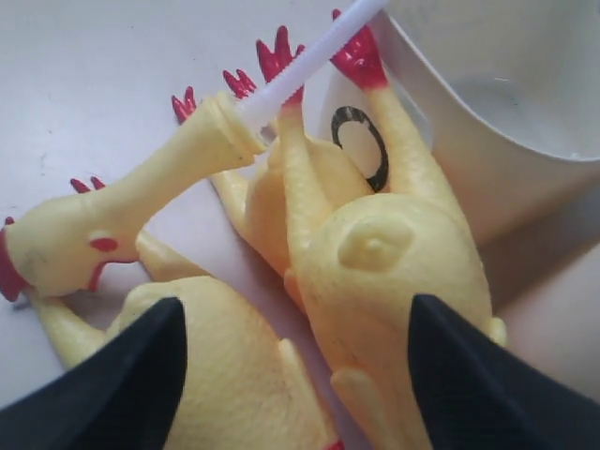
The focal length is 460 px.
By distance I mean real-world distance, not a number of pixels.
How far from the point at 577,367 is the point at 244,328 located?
0.491 ft

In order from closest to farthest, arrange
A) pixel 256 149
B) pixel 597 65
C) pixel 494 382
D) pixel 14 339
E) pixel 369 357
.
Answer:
1. pixel 494 382
2. pixel 369 357
3. pixel 256 149
4. pixel 14 339
5. pixel 597 65

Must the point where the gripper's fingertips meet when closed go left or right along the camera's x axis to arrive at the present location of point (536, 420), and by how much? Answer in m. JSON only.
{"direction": "right", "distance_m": 0.033}

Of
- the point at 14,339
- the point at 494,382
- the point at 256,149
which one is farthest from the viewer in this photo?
the point at 14,339

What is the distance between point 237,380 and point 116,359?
0.126 m

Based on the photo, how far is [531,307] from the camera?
239mm

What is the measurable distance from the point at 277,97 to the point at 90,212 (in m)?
0.105

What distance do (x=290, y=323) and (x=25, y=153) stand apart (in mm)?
207

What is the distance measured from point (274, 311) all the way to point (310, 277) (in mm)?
100

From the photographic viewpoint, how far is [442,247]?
0.175 meters

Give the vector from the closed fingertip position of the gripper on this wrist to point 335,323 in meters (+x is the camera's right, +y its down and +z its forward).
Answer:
(0.015, 0.016, 0.067)

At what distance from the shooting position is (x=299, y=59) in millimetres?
225

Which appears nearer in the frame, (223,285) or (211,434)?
(211,434)

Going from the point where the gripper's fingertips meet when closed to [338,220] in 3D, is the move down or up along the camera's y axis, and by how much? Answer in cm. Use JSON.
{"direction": "up", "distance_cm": 2.6}

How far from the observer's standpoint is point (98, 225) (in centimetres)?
22.3

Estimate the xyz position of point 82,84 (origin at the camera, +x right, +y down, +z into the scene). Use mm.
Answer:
(-160, -89, 345)

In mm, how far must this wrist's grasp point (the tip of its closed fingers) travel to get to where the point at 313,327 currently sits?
81

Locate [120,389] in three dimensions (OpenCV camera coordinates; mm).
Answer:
(-30, 31, 78)

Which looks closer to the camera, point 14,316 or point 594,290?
point 594,290

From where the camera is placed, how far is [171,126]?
34.0 cm

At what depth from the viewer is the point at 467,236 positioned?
0.190 meters

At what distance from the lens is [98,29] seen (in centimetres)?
37.5

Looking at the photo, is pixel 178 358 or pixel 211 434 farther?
pixel 211 434

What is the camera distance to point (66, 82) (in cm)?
34.4

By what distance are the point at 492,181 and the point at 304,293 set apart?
0.111 metres

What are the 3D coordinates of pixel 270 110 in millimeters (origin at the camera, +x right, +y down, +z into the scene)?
(-14, -47, 225)

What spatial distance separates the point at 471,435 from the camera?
83 mm
